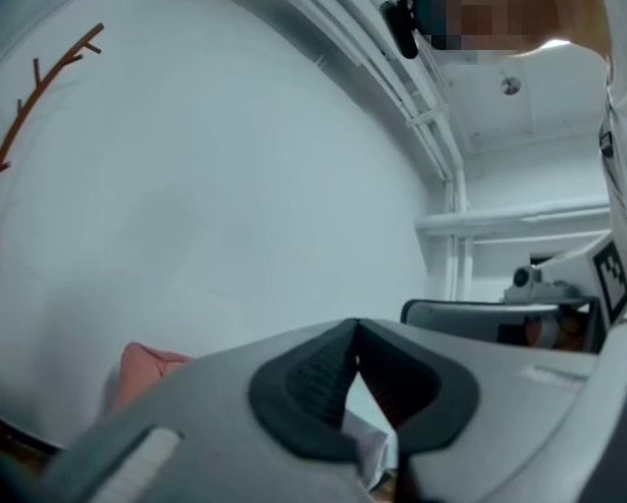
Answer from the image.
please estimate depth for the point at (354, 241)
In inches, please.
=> Around 49.4 in.
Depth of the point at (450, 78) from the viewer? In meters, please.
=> Around 1.039 m.
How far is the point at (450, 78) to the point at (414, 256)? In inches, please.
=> Around 74.7 in.
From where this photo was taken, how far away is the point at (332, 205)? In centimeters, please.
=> Around 113.7 cm.
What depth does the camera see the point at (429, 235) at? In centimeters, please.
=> Around 187.5 cm.
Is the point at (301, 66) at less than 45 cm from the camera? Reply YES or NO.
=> NO.
